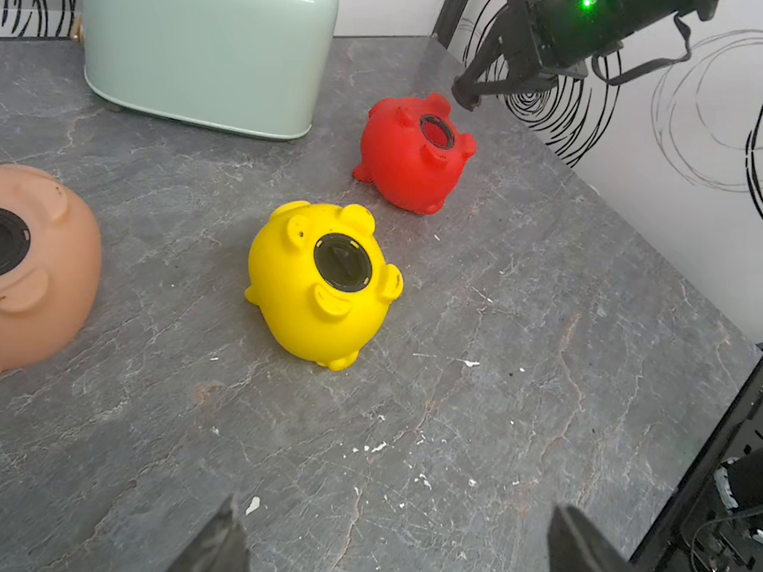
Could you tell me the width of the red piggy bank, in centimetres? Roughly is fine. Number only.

11

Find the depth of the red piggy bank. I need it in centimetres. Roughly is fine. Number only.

49

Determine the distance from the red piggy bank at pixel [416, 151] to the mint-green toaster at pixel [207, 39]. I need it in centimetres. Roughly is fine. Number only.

22

